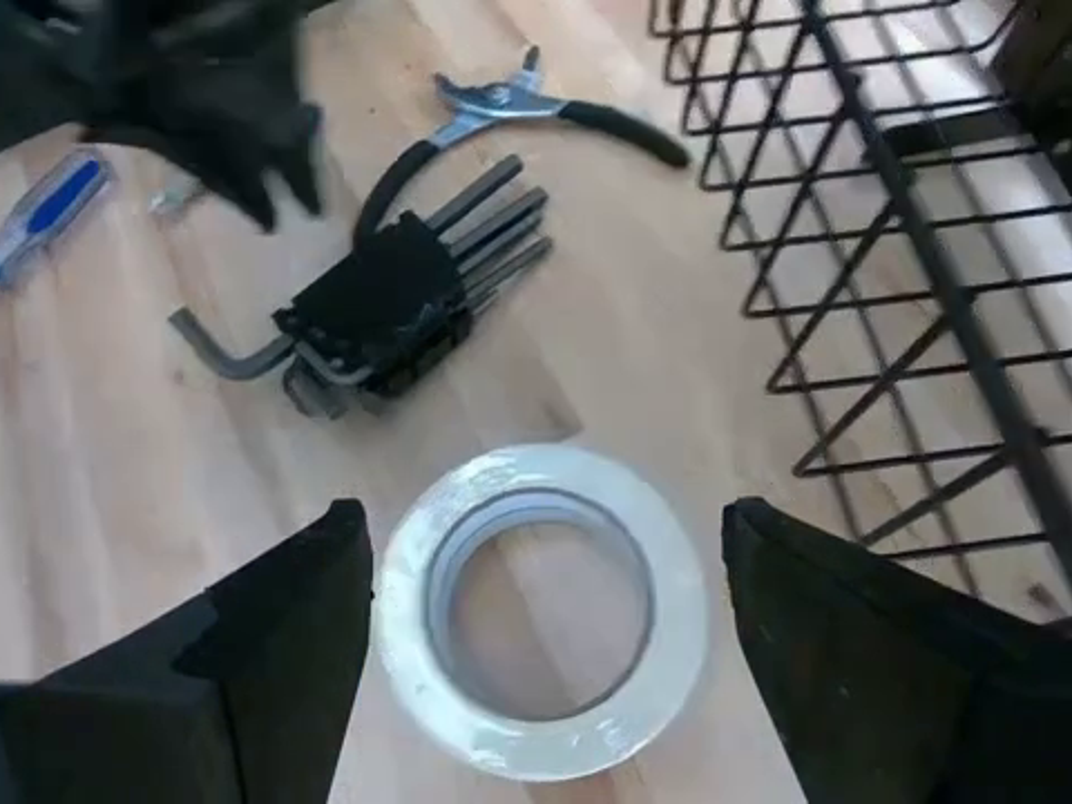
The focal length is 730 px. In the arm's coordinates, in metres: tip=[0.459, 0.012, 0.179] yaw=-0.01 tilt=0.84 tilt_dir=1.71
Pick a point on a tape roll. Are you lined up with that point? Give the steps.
Tape roll: pixel (541, 604)
Going straight down, the gripper lands at: (591, 670)
Offset right in the picture ≈ -0.018 m
Offset up in the picture ≈ 0.026 m
Picture right, in the arm's axes = (cos(yaw), sin(yaw)) = (cos(-0.01), sin(-0.01)) = (1.000, -0.010)
Picture up, in the arm's axes = (-sin(yaw), cos(yaw)) = (0.010, 1.000)
Move = offset right × picture right + offset up × picture up = -0.018 × (1.000, -0.010) + 0.026 × (0.010, 1.000) = (-0.018, 0.026) m
Target = tip + move = (0.459, 0.012) + (-0.018, 0.026) = (0.441, 0.038) m
Length of the move = √((-0.018)² + 0.026²) = 0.032 m
Lined up (within 0.02 m)? 0.032 ≥ 0.02, so no
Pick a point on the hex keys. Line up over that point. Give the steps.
Hex keys: pixel (391, 302)
Going straight down, the gripper lands at: (591, 670)
Offset right in the picture ≈ -0.077 m
Offset up in the picture ≈ 0.151 m
Picture right, in the arm's axes = (cos(yaw), sin(yaw)) = (cos(-0.01), sin(-0.01)) = (1.000, -0.010)
Picture up, in the arm's axes = (-sin(yaw), cos(yaw)) = (0.010, 1.000)
Move = offset right × picture right + offset up × picture up = -0.077 × (1.000, -0.010) + 0.151 × (0.010, 1.000) = (-0.075, 0.152) m
Target = tip + move = (0.459, 0.012) + (-0.075, 0.152) = (0.384, 0.164) m
Length of the move = √((-0.075)² + 0.152²) = 0.169 m
Lined up before the move (within 0.02 m)? 0.169 ≥ 0.02, so no
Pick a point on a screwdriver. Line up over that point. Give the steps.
Screwdriver: pixel (12, 249)
Going straight down, the gripper lands at: (591, 670)
Offset right in the picture ≈ -0.298 m
Offset up in the picture ≈ 0.218 m
Picture right, in the arm's axes = (cos(yaw), sin(yaw)) = (cos(-0.01), sin(-0.01)) = (1.000, -0.010)
Picture up, in the arm's axes = (-sin(yaw), cos(yaw)) = (0.010, 1.000)
Move = offset right × picture right + offset up × picture up = -0.298 × (1.000, -0.010) + 0.218 × (0.010, 1.000) = (-0.296, 0.221) m
Target = tip + move = (0.459, 0.012) + (-0.296, 0.221) = (0.163, 0.233) m
Length of the move = √((-0.296)² + 0.221²) = 0.369 m
Lined up before the move (within 0.02 m)? 0.369 ≥ 0.02, so no
